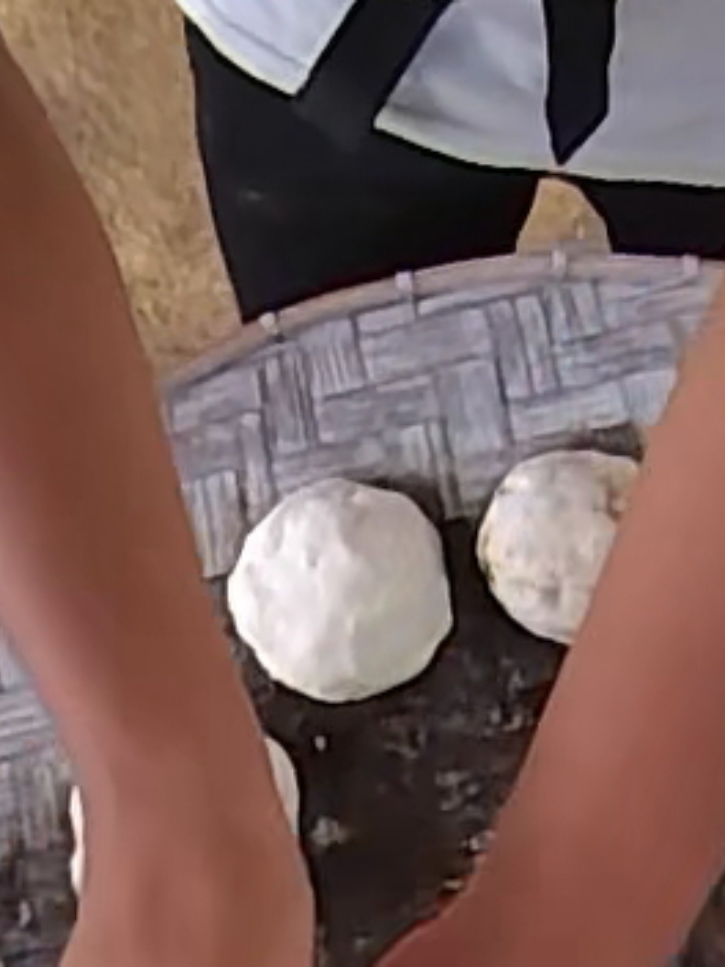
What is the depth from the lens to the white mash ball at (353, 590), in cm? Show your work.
Opposite edges: (226, 590), (451, 590)
Actual size parallel to the image plane ≈ 9.6 cm
Apparent size = 451 - 226 = 225 px
Focal length ≈ 1580 px
Distance = focal length · actual size / apparent size = 1580 · 9.6 / 225 = 67.4 cm
